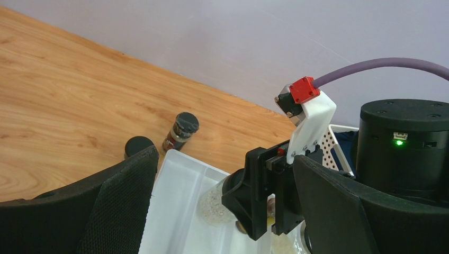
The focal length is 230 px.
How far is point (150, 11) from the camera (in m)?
0.45
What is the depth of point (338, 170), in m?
0.61
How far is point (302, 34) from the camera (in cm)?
49.3
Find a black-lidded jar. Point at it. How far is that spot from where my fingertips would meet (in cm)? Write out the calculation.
Where the fingertips would meet: pixel (227, 157), depth ≈ 14.9 cm
Black-lidded jar: pixel (186, 125), depth ≈ 37.5 cm
Ahead = object depth − fingertip depth = 37.5 − 14.9 = 22.6 cm
Right of the fingertips ≈ -6.9 cm
Down from the fingertips ≈ -2.4 cm
Distance = √(ahead² + right² + down²) = √(22.6² + (-6.9)² + (-2.4)²) = 23.8 cm
